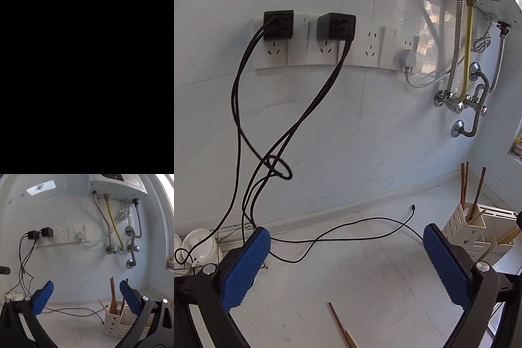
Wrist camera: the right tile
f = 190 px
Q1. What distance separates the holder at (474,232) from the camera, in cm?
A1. 33.9 cm

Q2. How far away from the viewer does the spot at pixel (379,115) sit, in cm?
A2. 41.2 cm

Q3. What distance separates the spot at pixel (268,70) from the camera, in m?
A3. 0.262 m

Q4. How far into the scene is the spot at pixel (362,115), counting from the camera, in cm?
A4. 39.3 cm

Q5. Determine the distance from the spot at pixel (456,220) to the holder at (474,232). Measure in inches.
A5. 2.2 in

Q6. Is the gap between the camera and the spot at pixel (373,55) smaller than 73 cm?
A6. yep

